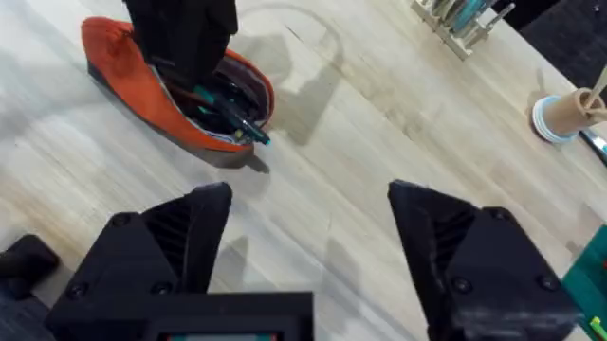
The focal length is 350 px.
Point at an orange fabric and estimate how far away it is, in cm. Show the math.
Pixel: (112, 51)
Opposite edges: (84, 20), (214, 149)
Apparent span = √((214 − 84)² + (149 − 20)²) = 183 px
Physical span ≈ 19.3 cm
Distance from the camera = focal length × physical span / apparent span = 350 × 19.3 / 183 = 36.9 cm
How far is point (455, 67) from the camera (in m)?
0.568
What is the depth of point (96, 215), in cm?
39.5
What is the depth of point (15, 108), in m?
0.400
